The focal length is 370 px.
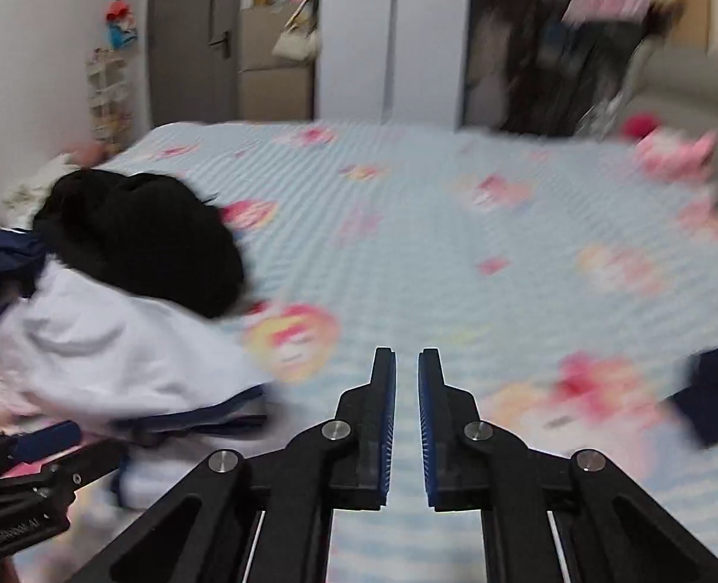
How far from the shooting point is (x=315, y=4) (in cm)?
159.7

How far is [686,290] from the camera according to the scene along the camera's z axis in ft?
1.332

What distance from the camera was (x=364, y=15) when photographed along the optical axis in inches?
60.63

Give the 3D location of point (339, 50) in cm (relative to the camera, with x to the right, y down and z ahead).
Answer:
(-14.0, -129.7, 167.7)

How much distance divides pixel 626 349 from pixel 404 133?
0.999m

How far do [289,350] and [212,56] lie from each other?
2.775 m

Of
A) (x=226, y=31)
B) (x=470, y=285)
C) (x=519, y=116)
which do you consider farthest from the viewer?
(x=226, y=31)

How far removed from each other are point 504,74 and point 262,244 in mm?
1798

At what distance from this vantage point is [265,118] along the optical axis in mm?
2038

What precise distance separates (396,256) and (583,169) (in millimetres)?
623

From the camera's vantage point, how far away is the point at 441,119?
1821 millimetres

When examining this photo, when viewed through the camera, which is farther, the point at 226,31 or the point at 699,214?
the point at 226,31

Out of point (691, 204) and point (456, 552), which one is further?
point (691, 204)

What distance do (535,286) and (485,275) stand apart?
7.8 centimetres

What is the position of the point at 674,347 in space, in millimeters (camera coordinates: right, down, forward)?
(416, 86, 350)

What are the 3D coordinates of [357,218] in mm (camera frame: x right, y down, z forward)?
(-4, -136, 678)

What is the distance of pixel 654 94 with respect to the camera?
85.2 centimetres

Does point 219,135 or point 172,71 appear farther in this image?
point 172,71

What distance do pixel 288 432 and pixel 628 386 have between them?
0.372m

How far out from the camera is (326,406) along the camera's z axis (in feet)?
1.092

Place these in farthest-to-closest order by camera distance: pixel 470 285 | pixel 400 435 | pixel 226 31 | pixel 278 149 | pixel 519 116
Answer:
1. pixel 226 31
2. pixel 519 116
3. pixel 278 149
4. pixel 470 285
5. pixel 400 435

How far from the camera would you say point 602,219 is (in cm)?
60.9

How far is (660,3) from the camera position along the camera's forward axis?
703mm
